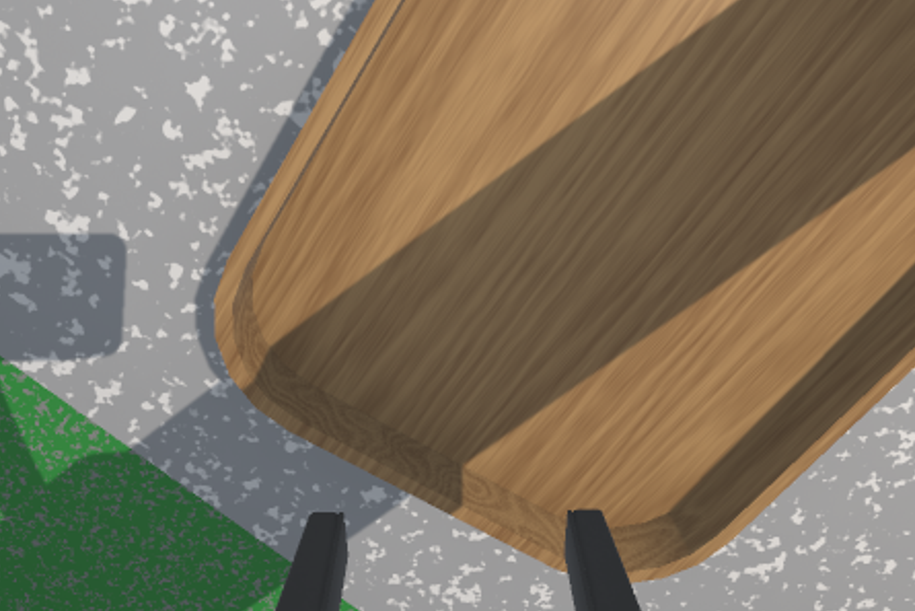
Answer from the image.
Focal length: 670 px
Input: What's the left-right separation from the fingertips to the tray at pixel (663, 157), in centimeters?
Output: 6.2 cm to the right
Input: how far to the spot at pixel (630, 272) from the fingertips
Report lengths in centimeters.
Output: 11.2 cm
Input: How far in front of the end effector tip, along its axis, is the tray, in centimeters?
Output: 9.9 cm
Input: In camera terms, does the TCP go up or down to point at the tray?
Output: up
